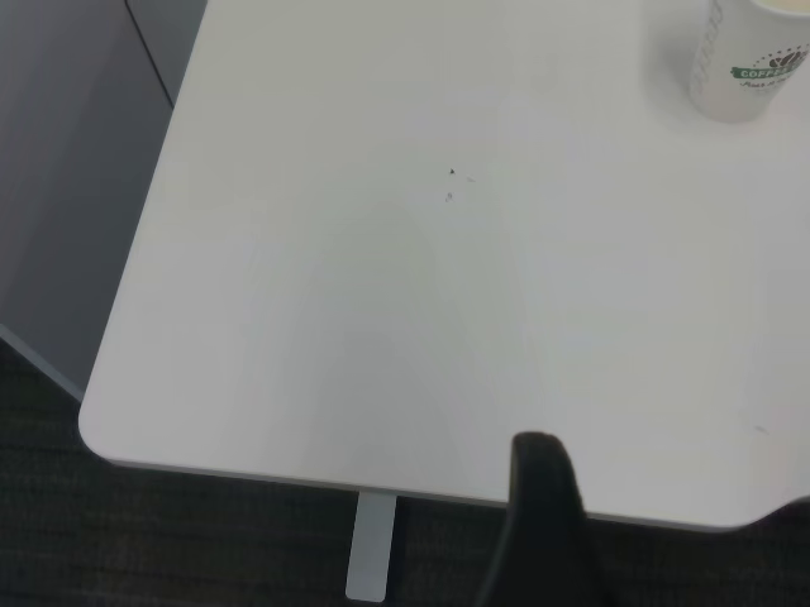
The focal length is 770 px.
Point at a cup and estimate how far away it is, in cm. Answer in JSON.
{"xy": [754, 43], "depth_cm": 50.8}
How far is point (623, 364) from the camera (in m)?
0.514
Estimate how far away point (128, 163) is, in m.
1.041
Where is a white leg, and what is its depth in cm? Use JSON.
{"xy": [367, 578], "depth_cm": 127.1}
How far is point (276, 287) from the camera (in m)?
0.552
